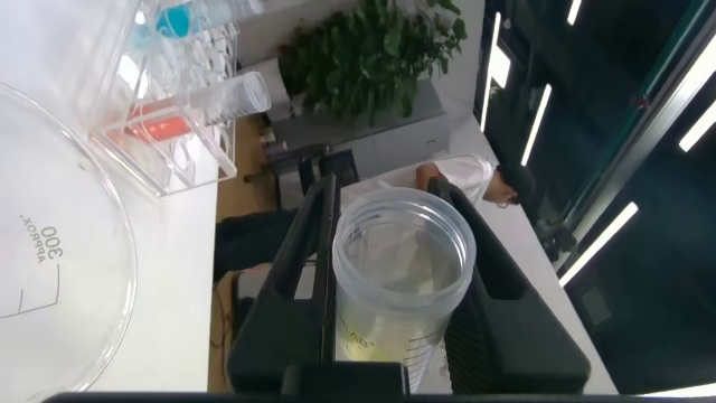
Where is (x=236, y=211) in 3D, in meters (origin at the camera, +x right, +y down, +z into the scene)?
(-0.762, 0.036, 2.335)

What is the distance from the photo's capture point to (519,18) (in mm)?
3956

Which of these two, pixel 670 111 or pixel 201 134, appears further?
pixel 670 111

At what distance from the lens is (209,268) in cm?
37.7

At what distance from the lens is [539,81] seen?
4146mm

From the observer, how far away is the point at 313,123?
11.358 ft

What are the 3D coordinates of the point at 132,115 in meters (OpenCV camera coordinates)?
(-0.174, -0.070, 0.282)

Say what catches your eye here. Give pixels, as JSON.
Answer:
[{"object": "tube", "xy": [399, 286]}]

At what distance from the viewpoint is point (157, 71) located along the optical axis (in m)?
0.366

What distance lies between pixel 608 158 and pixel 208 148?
407.5 cm

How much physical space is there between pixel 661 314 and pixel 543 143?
2.212 m

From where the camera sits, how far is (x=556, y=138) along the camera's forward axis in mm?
4212

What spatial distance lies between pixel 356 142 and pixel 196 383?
3143 millimetres

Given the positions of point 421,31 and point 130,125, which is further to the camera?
point 421,31

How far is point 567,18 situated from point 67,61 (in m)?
4.270

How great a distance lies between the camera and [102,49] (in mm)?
299

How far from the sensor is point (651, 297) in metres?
3.774
